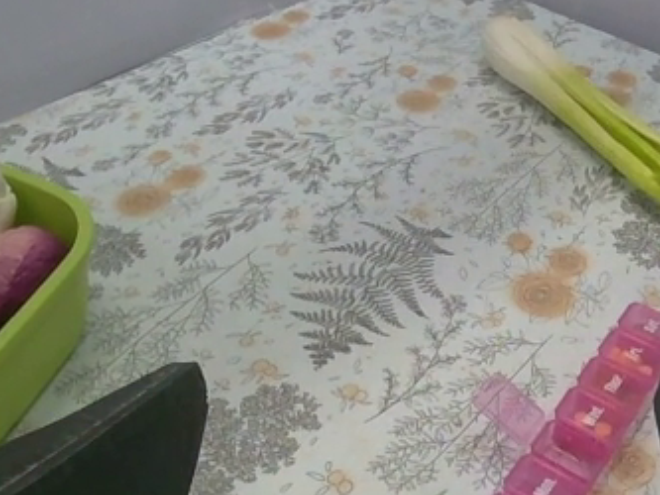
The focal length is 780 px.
(1) In gripper-forward terms, how far away is the pink pill-box strip at (x=575, y=444) from the tips?
Solution: 12.8 cm.
(2) The pink pill-box strip at (x=575, y=444) left of the gripper?
Solution: No.
